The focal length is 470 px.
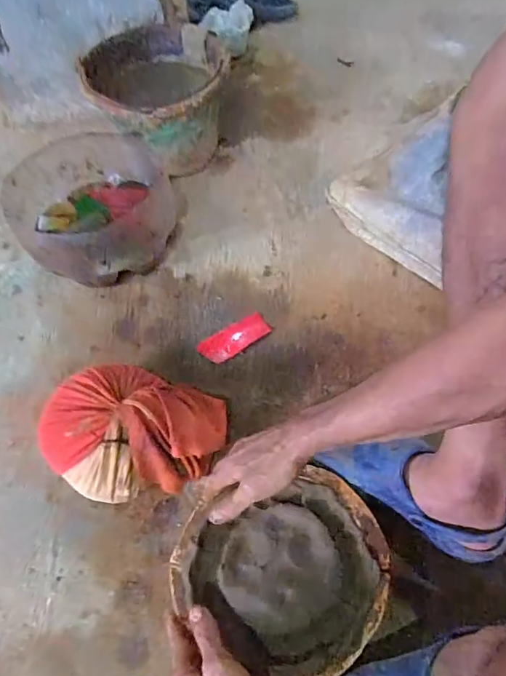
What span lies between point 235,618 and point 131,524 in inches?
7.22

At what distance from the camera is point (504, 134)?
332 millimetres

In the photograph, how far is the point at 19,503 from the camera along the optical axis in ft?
2.021

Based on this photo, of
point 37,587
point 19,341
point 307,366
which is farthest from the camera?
point 19,341

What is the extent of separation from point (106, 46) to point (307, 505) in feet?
2.960

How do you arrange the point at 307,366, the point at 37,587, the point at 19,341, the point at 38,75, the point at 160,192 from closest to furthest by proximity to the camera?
the point at 37,587 < the point at 307,366 < the point at 19,341 < the point at 160,192 < the point at 38,75

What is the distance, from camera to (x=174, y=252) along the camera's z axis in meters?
0.819

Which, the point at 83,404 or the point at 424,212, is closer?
the point at 83,404

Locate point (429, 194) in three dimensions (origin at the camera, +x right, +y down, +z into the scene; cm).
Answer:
(31.4, -25.1, 83.7)

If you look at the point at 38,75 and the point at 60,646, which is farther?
the point at 38,75

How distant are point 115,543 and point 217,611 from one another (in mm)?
166

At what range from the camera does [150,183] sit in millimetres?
860

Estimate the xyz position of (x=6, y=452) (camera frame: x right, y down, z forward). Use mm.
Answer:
(-328, 157, 656)

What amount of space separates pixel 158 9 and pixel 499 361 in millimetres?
904

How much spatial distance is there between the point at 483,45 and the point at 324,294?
906 mm

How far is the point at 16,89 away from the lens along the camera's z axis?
1.015m

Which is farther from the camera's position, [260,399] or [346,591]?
[260,399]

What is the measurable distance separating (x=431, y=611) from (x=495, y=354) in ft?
1.080

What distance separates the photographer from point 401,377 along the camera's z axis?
1.257 ft

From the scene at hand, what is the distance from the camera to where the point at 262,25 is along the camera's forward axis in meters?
1.205

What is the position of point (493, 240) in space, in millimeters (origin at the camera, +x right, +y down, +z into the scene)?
(190, -76, 364)

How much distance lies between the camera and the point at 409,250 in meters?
0.778

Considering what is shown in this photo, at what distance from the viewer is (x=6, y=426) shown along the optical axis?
67.6cm
